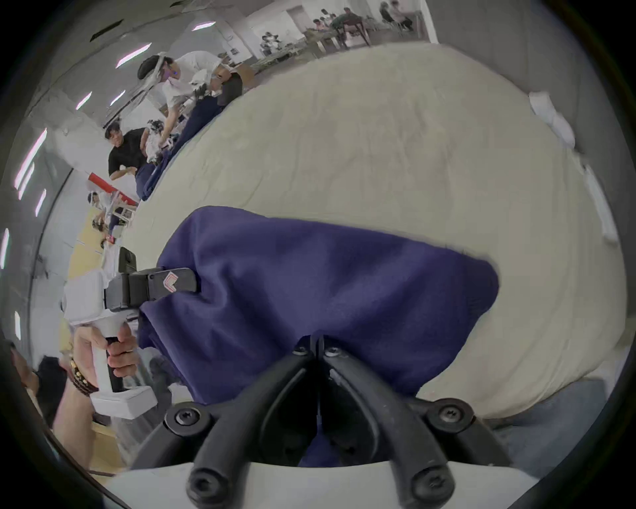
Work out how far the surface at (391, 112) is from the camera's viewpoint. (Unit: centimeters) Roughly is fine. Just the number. 22
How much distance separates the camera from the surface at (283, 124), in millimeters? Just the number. 317
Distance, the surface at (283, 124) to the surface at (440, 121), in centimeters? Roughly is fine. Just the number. 28
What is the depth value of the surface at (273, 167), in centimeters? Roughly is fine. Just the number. 26
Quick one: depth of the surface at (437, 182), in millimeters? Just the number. 155
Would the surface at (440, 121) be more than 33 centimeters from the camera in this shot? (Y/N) N
